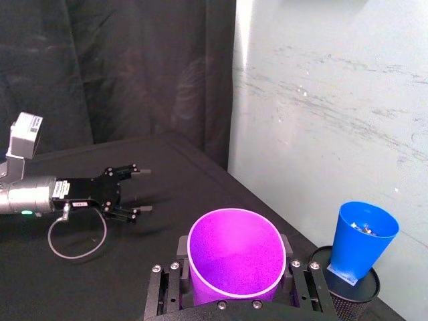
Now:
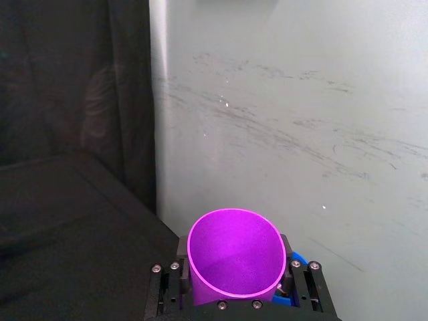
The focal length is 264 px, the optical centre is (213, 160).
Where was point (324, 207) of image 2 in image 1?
[396, 190]
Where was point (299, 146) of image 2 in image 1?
[376, 133]
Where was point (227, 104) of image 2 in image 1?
[305, 93]
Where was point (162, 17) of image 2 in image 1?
[246, 13]
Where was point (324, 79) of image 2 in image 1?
[408, 72]
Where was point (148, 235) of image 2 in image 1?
[240, 199]
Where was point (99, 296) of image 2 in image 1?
hidden
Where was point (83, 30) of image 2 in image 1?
[184, 28]
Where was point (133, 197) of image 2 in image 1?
[223, 170]
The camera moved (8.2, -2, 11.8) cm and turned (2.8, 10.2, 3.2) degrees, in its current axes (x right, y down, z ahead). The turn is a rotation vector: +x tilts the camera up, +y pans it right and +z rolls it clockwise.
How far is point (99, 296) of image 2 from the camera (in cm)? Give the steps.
Match in image 1: hidden, so can't triangulate
Depth by eye ≈ 37.1 cm
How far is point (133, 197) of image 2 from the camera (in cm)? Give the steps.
Match in image 1: (223, 170)
Lens distortion: small
With the camera's turn undone = (223, 170) rotated by (-2.8, -10.2, -3.2) degrees = (177, 184)
Disparity in x = 177 - 133 = 44 px
Pixels from centre = 177 - 213 = -36 px
Depth = (focal length * move right - pixels from centre * move ahead) / disparity = (264 * 8.2 - (-36) * 11.8) / 44 = (2164.8 - (-424.8)) / 44 = 2589.6 / 44 = 58.9 cm
